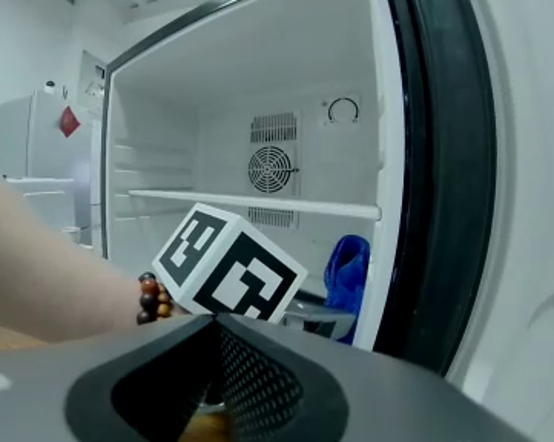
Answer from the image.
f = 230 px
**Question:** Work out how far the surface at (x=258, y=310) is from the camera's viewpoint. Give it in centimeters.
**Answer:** around 14.5cm

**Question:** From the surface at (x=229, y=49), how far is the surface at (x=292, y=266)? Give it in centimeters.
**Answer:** around 26.0cm

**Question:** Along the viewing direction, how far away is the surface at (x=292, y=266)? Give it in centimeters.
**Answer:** around 15.6cm

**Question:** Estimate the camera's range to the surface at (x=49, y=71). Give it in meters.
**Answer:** around 1.016m

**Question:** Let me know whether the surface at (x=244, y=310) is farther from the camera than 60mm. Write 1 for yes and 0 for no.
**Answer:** 1

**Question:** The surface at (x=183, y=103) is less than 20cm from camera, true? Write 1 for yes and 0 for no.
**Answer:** 0

